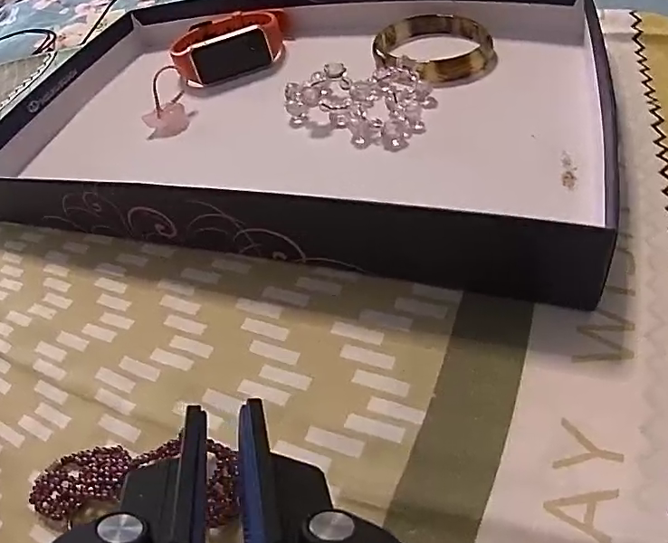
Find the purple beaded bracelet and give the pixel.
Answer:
[90, 481]

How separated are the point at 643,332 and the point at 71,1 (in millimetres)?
1134

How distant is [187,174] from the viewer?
0.240 metres

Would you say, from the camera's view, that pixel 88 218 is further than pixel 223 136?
No

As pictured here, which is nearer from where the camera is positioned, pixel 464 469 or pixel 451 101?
pixel 464 469

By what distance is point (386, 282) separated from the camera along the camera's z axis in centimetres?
17.8

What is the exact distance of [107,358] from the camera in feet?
0.579

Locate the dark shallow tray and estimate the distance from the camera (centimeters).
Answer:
[283,225], 17.6 centimeters

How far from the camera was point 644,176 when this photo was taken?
0.188m

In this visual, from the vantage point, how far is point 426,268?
0.168m

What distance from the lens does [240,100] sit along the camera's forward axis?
0.275m

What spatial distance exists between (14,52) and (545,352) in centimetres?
92.3

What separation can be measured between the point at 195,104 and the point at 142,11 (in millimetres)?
127

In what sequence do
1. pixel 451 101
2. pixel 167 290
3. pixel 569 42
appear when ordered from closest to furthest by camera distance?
pixel 167 290
pixel 451 101
pixel 569 42

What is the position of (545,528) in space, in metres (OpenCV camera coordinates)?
(0.053, 0.059, 0.116)

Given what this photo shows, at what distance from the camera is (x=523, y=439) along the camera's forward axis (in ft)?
0.436

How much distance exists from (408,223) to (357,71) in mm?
145

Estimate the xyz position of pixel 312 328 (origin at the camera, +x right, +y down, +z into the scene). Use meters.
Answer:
(-0.006, 0.018, 0.171)

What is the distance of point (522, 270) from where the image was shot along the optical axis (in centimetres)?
15.3
